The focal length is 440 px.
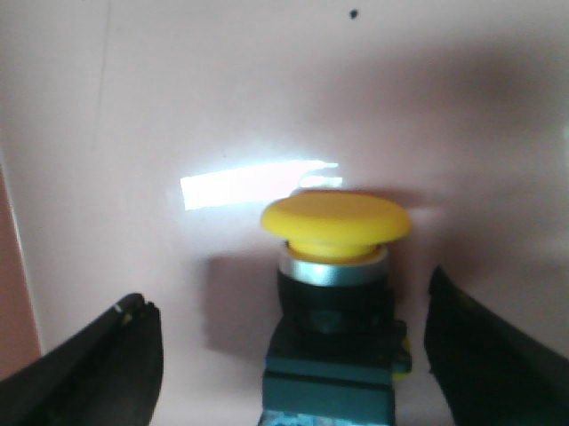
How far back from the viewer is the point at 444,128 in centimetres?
13.4

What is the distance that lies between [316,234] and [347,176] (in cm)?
3.8

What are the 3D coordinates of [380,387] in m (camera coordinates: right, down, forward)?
(0.025, 0.046, 0.109)

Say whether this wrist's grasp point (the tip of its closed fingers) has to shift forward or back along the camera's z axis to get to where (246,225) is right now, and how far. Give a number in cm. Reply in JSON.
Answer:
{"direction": "forward", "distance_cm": 3.3}

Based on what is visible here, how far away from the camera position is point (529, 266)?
0.441 ft

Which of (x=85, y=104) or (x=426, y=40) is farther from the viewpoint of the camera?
(x=85, y=104)

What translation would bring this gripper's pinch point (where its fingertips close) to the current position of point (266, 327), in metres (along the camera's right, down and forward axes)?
(-0.008, 0.012, 0.036)

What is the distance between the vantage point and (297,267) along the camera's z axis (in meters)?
0.113

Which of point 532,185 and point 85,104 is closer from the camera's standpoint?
point 532,185

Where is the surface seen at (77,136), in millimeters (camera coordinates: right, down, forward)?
(-73, -24, 157)

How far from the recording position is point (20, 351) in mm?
161

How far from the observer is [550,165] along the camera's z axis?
0.426ft

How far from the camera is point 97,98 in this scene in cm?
15.4

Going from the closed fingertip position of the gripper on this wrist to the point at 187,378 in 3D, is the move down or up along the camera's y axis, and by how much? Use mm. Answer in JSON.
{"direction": "down", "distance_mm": 32}

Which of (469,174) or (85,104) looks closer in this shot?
(469,174)

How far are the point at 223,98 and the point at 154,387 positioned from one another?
0.299ft

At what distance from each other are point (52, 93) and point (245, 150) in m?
0.073

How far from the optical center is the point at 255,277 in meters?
0.151

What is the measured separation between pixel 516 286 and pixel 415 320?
0.058 meters

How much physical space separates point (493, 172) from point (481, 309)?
2.13 inches

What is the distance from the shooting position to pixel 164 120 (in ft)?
0.492

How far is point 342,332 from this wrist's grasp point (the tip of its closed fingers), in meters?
0.013

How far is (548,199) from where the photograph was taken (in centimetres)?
13.1

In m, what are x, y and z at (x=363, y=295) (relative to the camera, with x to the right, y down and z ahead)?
(0.021, 0.024, 0.112)

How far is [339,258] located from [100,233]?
0.094 meters
